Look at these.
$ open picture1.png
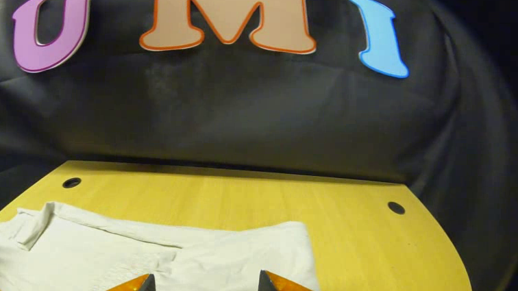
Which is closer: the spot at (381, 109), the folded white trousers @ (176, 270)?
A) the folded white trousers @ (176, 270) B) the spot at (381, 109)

A)

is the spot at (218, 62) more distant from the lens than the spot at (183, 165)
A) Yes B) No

B)

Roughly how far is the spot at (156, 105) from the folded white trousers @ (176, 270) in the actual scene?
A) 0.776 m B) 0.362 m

B)

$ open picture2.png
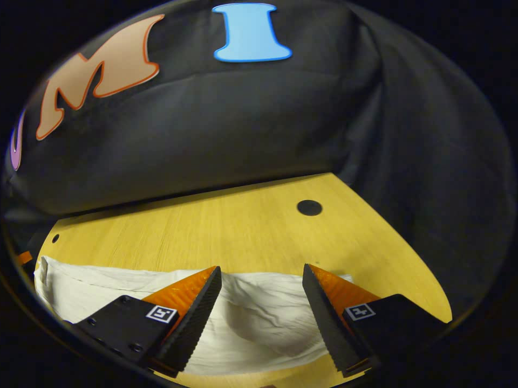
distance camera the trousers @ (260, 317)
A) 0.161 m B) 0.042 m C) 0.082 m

A)

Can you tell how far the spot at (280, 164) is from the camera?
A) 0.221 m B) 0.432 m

B)

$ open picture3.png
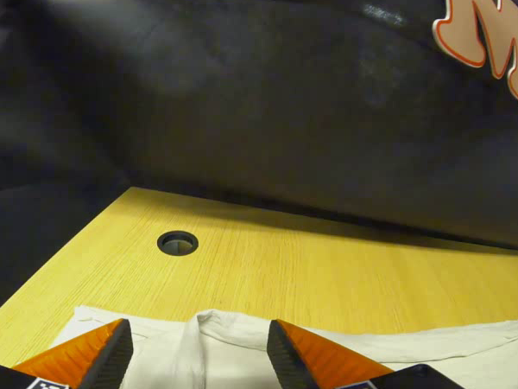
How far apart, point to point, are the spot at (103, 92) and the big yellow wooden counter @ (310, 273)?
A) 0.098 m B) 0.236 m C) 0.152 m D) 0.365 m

D)

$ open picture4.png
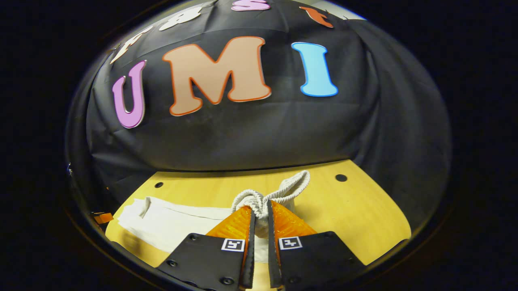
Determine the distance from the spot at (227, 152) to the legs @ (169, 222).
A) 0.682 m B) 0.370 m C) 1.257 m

B)

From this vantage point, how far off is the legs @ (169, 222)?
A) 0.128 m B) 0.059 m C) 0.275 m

C)

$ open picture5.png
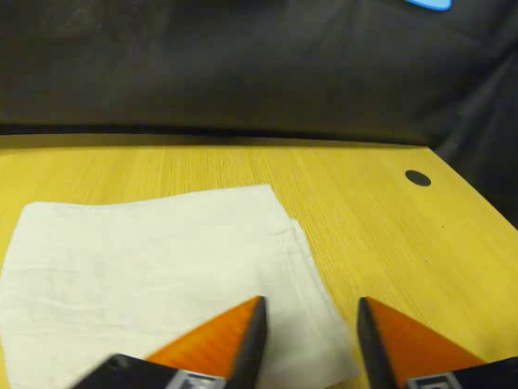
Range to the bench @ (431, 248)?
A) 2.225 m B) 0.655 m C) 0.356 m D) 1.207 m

C)

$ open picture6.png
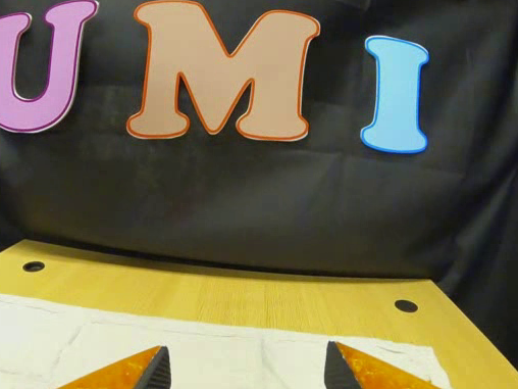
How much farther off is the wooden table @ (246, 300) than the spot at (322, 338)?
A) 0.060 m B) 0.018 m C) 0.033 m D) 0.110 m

D)

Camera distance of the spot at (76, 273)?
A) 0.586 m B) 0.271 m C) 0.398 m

A)

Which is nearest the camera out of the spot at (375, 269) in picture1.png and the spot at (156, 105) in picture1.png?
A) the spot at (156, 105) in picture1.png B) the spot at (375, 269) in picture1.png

B)

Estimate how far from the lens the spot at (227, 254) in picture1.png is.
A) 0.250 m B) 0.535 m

A)

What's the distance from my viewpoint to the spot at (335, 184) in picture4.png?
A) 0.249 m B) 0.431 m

B)

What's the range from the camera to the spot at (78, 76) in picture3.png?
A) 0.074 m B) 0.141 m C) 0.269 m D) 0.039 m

C)

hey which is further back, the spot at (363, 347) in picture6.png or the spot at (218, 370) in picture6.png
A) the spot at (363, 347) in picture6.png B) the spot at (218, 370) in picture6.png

A)

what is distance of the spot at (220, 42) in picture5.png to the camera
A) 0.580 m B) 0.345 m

B)

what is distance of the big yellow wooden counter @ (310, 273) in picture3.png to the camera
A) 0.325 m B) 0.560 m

A)

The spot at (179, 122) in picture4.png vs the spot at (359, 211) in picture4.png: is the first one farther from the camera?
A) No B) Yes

B)

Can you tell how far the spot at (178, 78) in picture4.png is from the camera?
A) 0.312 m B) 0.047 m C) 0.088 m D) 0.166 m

A)

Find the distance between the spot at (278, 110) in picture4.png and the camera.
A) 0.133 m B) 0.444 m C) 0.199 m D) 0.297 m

B)

